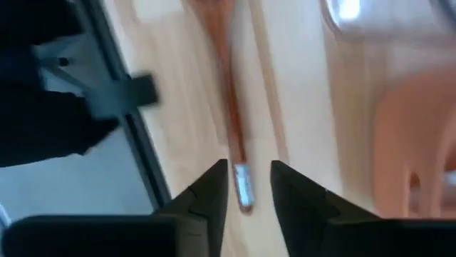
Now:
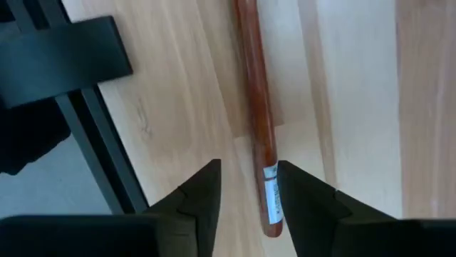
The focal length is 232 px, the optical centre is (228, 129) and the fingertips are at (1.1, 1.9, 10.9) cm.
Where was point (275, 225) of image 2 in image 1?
[248, 206]
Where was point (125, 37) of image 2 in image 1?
[156, 84]
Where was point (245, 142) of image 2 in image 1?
[226, 146]
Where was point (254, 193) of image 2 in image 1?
[233, 182]
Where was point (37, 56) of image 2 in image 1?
[111, 94]
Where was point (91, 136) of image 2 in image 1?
[136, 142]
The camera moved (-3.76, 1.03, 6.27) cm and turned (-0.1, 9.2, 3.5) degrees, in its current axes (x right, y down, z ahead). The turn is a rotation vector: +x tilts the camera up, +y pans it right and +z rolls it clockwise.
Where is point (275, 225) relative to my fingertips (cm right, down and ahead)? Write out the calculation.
Same point in image 1: (248, 206)
Lens distortion: small
Corrected for the turn = (248, 206) rotated by (0.1, -9.2, -3.5) degrees = (215, 205)
Shift in x = 215 - 275 = -60 px
Pixels from centre = 215 - 228 = -13 px
Depth = (focal length * move right - pixels from centre * move ahead) / shift = (232 * (-3.76) - (-13) * 6.27) / (-60) = (-872.32 - (-81.51)) / (-60) = -790.81 / (-60) = 13.2 cm
Right of the camera = (x - centre x) * depth / focal length = (275 - 228) * 13.2 / 232 = 2.7 cm
Down from the camera = (y - centre y) * depth / focal length = (225 - 129) * 13.2 / 232 = 5.5 cm
From the fingertips = (right, down, depth) - fingertips = (2.7, 5.5, 13.2) - (1.1, 1.9, 10.9) = (1.6, 3.6, 2.3) cm
Between the fingers? no
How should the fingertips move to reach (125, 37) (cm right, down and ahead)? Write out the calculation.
Same point in image 1: (156, 84)
Lens distortion: small
Corrected for the turn = (156, 84) rotated by (0.1, -9.2, -3.5) degrees = (110, 86)
Shift in y = 86 - 37 = 49 px
Pixels from centre = 86 - 129 = -43 px
Depth = (focal length * move down - pixels from centre * move ahead) / shift = (232 * 1.03 - (-43) * 6.27) / 49 = (238.96 - (-269.61)) / 49 = 508.57 / 49 = 10.4 cm
Right of the camera = (x - centre x) * depth / focal length = (125 - 228) * 10.4 / 232 = -4.6 cm
Down from the camera = (y - centre y) * depth / focal length = (37 - 129) * 10.4 / 232 = -4.1 cm
From the fingertips = (right, down, depth) - fingertips = (-4.6, -4.1, 10.4) - (1.1, 1.9, 10.9) = (-5.7, -6.0, -0.5) cm
Between the fingers? no
